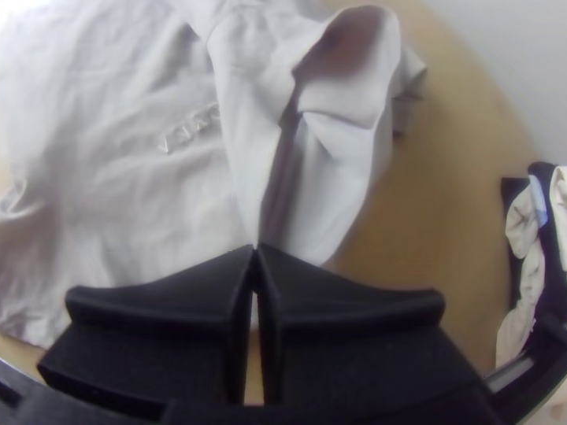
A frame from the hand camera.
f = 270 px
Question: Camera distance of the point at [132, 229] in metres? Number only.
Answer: 0.163

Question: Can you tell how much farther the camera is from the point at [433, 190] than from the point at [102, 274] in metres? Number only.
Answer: 0.066

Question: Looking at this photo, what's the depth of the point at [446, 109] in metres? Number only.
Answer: 0.243

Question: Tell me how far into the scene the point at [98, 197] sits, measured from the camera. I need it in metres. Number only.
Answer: 0.160

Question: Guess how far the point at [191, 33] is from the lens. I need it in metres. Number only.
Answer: 0.193

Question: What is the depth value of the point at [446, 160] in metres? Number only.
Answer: 0.230

